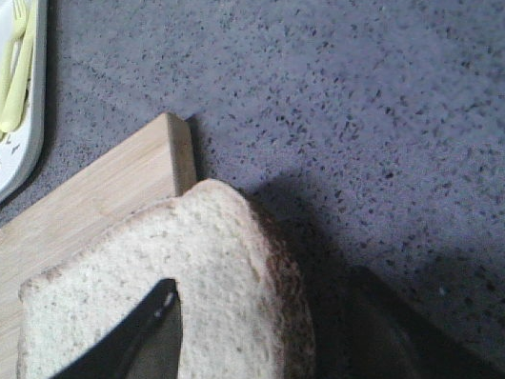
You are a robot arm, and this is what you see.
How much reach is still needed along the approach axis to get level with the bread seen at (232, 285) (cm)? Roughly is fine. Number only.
3
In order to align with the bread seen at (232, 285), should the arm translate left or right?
left
